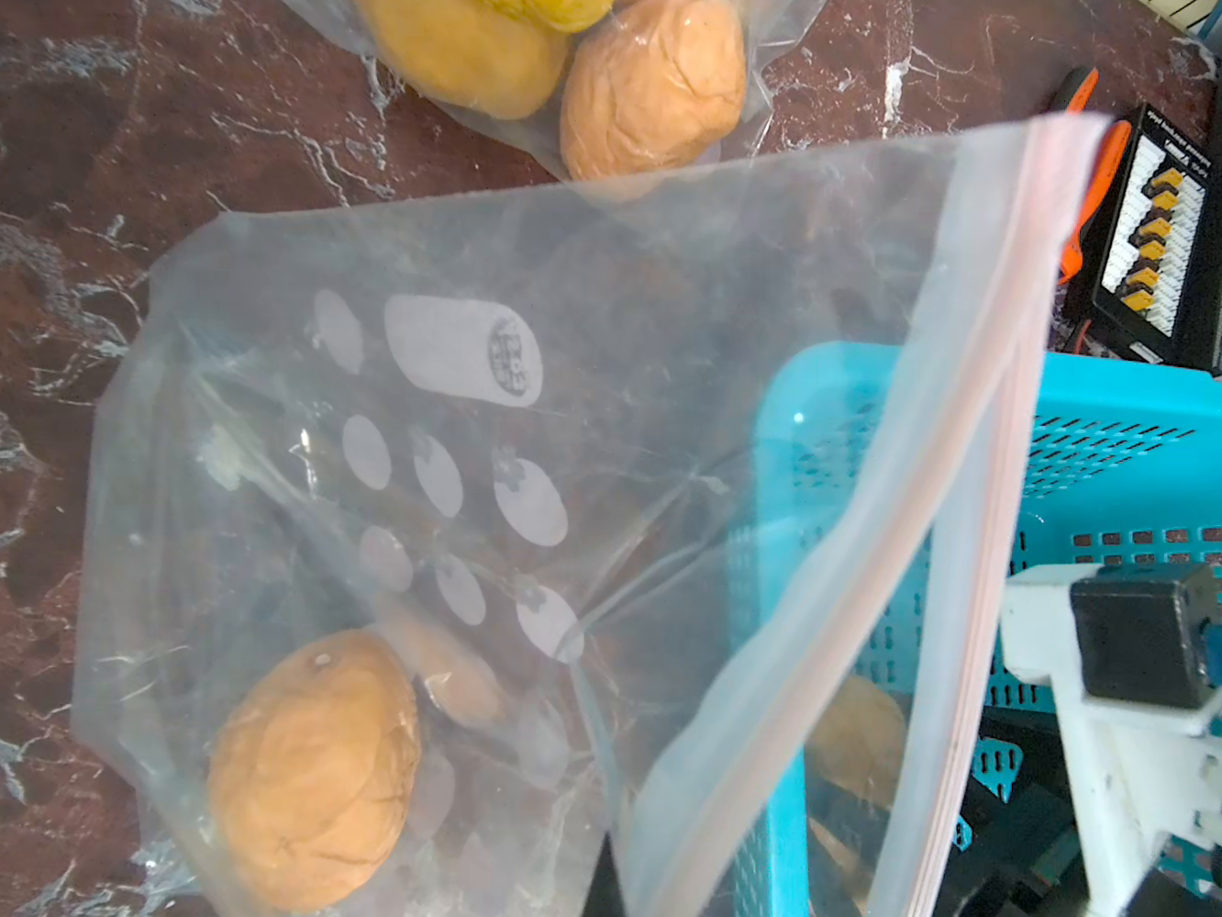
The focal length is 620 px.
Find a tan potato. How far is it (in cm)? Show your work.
Position in the image: (318, 741)
Edge pixels: (276, 667), (368, 878)
Size in pixels = √((368 - 276)² + (878 - 667)²) = 230 px
Physical size ≈ 6.7 cm
Depth = focal length × physical size / size in pixels = 620 × 6.7 / 230 = 18.1 cm
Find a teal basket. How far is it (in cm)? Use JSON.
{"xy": [1174, 469], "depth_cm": 28.3}
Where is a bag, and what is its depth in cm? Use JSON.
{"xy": [624, 49], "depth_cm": 22.8}
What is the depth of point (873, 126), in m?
0.34
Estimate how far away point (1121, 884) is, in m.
0.18
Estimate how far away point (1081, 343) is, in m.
0.36
